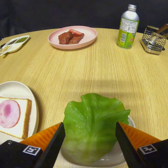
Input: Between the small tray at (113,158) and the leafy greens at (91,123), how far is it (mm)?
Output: 96
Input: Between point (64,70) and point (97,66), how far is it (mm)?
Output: 94
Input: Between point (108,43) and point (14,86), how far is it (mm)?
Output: 367
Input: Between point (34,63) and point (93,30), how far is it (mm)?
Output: 288
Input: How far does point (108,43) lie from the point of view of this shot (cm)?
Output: 37.4
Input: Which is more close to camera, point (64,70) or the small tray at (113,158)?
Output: small tray at (113,158)
